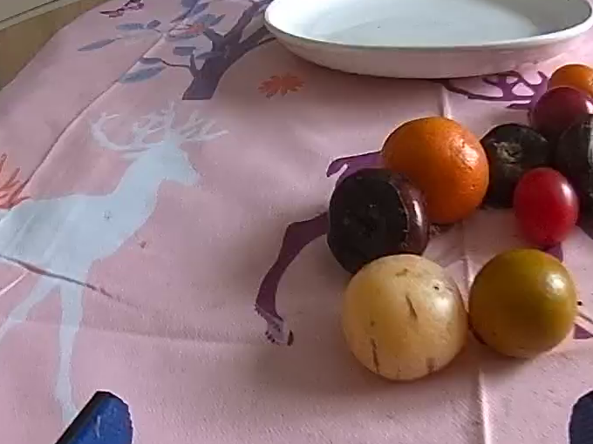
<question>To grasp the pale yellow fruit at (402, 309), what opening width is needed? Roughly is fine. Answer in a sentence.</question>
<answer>A grasp on the pale yellow fruit at (402, 309) requires a jaw opening of about 4 centimetres.</answer>
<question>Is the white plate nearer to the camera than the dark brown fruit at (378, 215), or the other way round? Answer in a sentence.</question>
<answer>Looking at the dark brown fruit at (378, 215) and the white plate, the camera sits closer to the dark brown fruit.</answer>
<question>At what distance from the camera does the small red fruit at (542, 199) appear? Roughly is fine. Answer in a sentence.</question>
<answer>The small red fruit at (542, 199) sits 21 centimetres from the camera.</answer>
